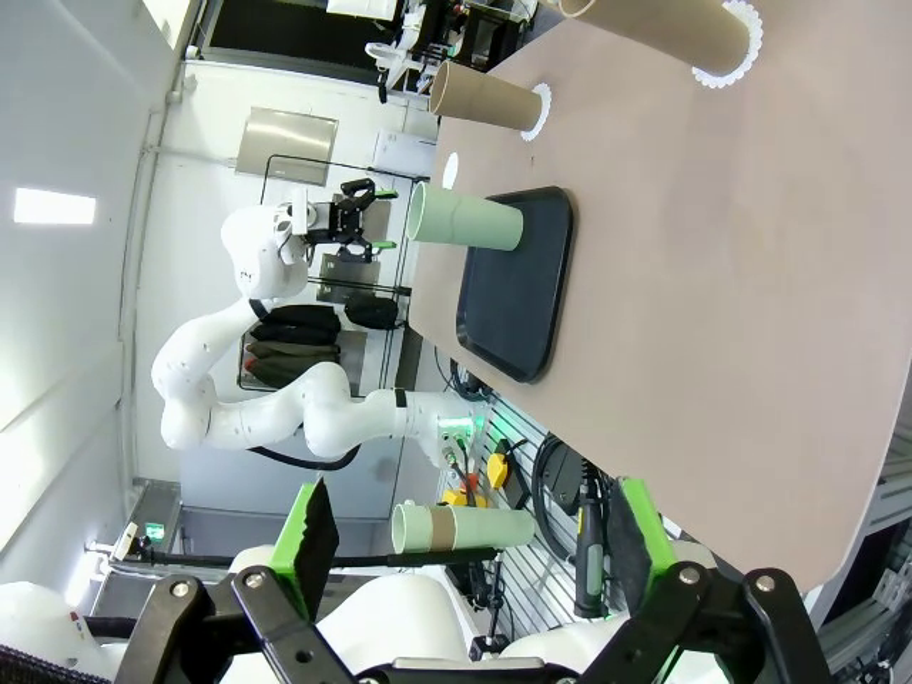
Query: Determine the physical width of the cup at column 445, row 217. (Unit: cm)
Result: Roughly 7.2 centimetres
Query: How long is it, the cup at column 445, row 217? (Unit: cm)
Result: Roughly 16.7 centimetres
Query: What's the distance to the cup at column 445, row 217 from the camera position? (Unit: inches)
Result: Roughly 27.1 inches
